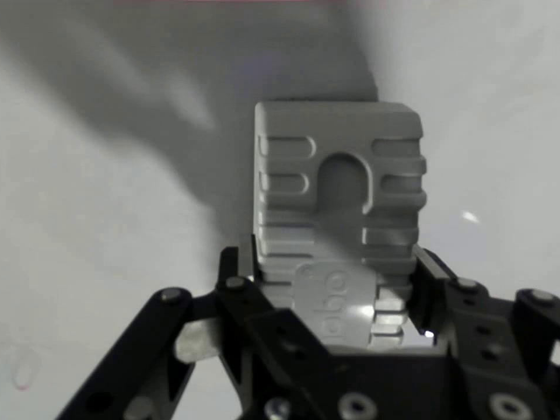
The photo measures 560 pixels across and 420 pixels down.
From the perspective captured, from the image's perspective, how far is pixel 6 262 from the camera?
0.176m

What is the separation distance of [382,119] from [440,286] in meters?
0.058

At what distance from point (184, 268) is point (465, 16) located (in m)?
0.163

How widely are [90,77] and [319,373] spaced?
0.140m

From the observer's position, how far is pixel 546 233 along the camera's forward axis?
217 millimetres

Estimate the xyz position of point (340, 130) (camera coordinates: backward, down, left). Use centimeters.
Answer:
(-13.8, -2.7, -2.0)

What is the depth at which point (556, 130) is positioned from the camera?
0.637ft

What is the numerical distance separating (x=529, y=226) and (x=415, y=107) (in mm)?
92

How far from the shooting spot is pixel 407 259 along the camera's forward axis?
147 mm

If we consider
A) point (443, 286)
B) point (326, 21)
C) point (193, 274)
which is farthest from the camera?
point (193, 274)

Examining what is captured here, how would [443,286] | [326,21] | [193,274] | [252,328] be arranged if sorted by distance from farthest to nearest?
[193,274] > [326,21] > [443,286] > [252,328]

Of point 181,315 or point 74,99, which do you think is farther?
point 74,99

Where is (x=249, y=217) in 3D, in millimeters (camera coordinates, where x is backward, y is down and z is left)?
(-188, 3, 15)

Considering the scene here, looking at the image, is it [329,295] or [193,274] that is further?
[193,274]

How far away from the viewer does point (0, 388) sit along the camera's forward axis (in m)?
0.200

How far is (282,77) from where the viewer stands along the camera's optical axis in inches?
6.55

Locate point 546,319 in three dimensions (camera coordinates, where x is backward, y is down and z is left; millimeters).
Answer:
(-115, 30, -72)

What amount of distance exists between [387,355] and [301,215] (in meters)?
0.057

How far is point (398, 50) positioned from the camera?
0.169 metres

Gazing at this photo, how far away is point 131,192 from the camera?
174mm

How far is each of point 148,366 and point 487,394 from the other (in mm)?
69

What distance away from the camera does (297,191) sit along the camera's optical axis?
0.449 feet

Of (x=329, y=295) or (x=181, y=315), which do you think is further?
(x=329, y=295)
